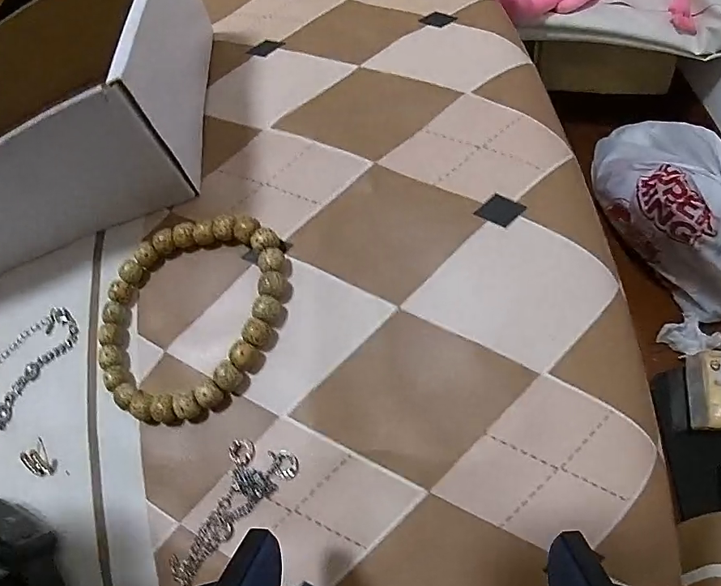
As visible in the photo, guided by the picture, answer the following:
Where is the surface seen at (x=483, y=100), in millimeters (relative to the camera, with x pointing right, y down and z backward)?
(48, -82, -193)

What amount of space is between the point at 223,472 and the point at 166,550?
0.035m

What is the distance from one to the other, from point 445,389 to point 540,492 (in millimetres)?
43

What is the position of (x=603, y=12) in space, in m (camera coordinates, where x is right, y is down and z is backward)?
(0.317, -0.421, -0.568)

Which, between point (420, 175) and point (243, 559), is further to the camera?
point (420, 175)

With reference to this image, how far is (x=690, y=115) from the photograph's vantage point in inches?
25.31

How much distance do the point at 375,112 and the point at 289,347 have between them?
0.337 feet

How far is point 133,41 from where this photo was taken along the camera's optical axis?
0.450ft

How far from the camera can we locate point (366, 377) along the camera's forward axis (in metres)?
0.155

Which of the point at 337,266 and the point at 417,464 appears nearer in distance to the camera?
the point at 417,464

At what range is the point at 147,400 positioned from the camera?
16.0 cm

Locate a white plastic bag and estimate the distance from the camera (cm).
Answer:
(693, 224), 45.6 cm

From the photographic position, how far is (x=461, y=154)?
0.184 m

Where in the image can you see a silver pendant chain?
(232,516)

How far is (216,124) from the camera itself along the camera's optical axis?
20.8 cm

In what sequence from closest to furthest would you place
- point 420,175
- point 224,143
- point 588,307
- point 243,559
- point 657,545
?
point 243,559 → point 657,545 → point 588,307 → point 420,175 → point 224,143

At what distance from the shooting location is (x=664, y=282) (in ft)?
1.917

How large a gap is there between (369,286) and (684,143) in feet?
1.949

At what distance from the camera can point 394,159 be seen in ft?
0.611
